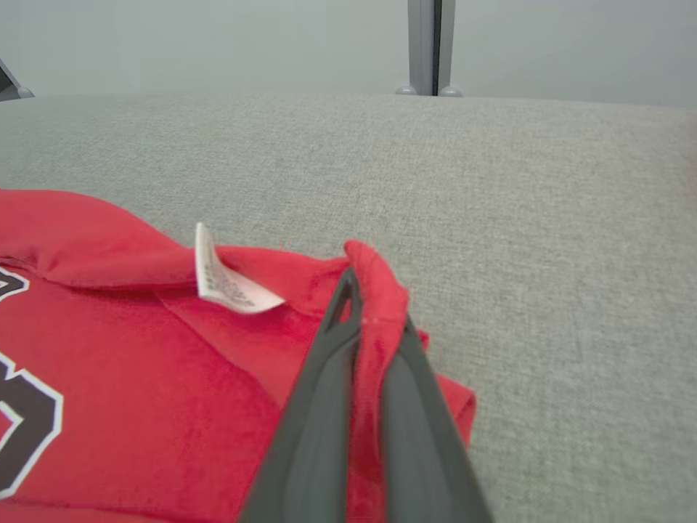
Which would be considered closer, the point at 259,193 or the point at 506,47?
the point at 259,193

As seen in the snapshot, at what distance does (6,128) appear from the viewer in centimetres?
35.8

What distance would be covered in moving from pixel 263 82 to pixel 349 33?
0.619 ft

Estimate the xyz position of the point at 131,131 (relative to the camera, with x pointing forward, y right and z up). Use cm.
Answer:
(29.8, -17.8, 10.7)

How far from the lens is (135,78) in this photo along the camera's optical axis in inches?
29.49

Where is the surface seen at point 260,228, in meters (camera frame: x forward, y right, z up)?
(0.187, -0.045, 0.018)

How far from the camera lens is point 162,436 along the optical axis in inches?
4.89

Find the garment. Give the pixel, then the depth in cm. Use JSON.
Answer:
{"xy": [88, 349], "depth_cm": 15.1}

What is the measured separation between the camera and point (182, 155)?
0.829 feet

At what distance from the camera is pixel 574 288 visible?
139 millimetres

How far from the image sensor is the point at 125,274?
0.510ft

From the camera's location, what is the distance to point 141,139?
11.18 inches

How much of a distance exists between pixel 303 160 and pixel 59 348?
0.158 meters

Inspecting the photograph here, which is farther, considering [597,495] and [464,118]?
[464,118]

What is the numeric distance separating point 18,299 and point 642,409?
265 mm

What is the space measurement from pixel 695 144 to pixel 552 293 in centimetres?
16.9

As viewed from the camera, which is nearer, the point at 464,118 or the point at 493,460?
the point at 493,460

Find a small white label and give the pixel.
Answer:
(221,279)

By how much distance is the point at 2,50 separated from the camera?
825 mm
